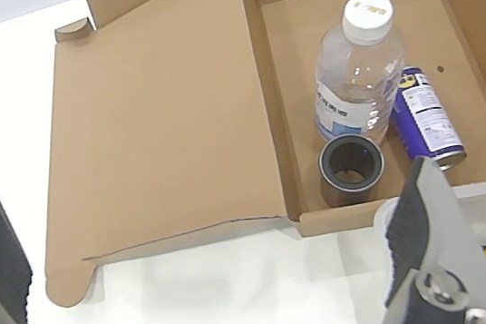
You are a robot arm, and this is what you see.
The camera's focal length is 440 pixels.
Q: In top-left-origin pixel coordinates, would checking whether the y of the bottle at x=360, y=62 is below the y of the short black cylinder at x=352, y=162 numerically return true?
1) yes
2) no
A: 1)
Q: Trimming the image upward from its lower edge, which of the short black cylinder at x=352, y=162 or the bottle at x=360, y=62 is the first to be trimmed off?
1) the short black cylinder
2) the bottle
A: 1)
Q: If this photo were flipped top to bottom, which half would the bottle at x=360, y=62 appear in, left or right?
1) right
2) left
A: 1)
